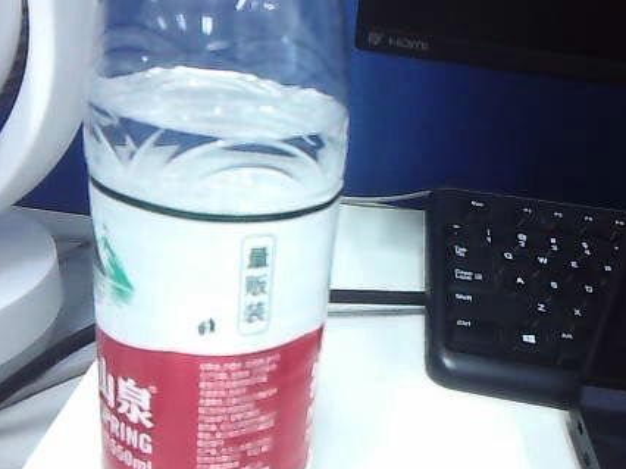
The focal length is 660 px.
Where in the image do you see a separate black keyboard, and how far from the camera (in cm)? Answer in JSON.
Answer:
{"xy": [528, 288], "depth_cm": 33.7}

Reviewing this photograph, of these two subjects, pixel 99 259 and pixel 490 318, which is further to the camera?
pixel 490 318

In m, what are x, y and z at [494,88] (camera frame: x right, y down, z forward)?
(0.131, -0.106, 0.478)

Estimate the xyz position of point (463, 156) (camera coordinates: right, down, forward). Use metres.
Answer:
(0.115, -0.060, 0.504)

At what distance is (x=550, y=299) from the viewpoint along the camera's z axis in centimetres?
33.1

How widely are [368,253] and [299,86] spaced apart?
0.978 feet

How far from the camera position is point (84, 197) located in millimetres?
540

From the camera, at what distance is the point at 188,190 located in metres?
0.149

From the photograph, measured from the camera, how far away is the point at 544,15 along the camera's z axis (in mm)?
341

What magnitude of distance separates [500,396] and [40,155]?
25.7 centimetres

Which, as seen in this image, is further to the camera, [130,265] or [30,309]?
[30,309]

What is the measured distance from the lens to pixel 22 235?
1.296 feet

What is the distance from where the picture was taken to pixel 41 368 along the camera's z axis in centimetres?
32.5

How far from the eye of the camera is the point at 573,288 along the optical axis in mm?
338

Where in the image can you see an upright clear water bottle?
[213,275]

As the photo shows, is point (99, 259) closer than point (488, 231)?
Yes

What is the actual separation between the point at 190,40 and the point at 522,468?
21.9cm

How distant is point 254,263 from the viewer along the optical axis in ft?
0.512

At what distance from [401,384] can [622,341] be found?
0.104m
